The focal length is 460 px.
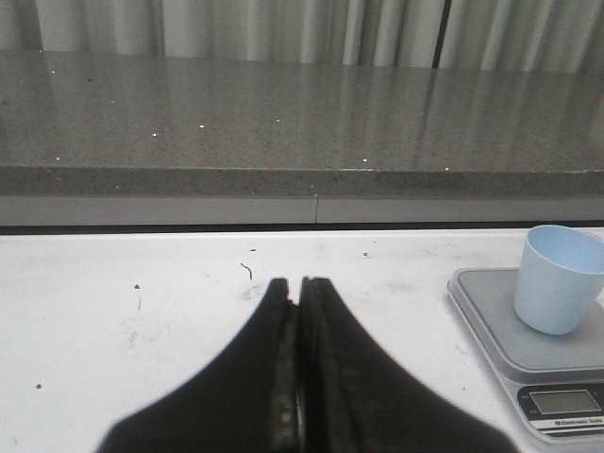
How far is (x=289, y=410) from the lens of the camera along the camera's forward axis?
0.068 m

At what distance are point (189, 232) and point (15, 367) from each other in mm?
255

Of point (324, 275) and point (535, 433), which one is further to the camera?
point (324, 275)

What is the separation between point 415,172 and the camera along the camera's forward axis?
2.013 feet

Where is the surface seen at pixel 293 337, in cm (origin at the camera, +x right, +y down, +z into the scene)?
(-0.2, 2.8, 9.7)

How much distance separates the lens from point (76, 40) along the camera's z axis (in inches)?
40.09

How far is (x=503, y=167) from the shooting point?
0.641 metres

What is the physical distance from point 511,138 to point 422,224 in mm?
225

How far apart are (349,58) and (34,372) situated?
2.834ft

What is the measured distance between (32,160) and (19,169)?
0.75 inches

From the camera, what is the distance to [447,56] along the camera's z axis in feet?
3.527

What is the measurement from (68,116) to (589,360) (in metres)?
0.725

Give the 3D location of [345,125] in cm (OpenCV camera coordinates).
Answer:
(7.0, -12.9, 74.8)

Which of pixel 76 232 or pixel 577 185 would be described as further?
pixel 577 185

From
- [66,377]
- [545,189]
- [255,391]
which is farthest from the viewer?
[545,189]

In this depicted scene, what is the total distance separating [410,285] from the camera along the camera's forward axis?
0.550 m

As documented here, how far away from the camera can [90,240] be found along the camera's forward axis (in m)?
0.590

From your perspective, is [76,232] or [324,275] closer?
[324,275]

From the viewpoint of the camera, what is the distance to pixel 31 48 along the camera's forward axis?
1.048 m

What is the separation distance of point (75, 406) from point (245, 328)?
0.368 metres

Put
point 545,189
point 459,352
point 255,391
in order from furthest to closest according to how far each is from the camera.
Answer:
point 545,189 → point 459,352 → point 255,391

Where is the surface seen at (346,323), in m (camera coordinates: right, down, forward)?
(0.009, 0.023, 0.092)

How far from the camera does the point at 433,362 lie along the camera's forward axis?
44.7cm
